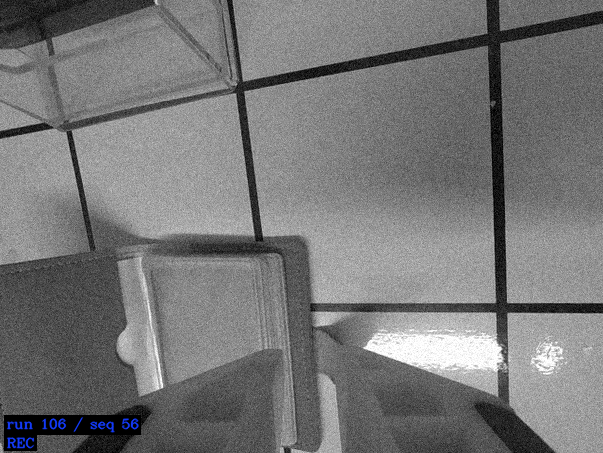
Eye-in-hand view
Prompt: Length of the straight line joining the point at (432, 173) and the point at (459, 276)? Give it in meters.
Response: 0.042m

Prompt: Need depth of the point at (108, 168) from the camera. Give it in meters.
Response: 0.189m

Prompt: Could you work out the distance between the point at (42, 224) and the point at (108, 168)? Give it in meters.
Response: 0.060m

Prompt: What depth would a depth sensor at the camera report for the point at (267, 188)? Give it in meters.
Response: 0.165m

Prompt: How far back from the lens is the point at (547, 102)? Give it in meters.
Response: 0.128m

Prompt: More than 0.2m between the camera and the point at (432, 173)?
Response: Nope

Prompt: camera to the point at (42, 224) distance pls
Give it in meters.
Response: 0.209m

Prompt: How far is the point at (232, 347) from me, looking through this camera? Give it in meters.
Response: 0.176m

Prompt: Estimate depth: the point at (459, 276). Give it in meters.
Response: 0.148m

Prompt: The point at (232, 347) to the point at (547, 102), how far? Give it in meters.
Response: 0.162m

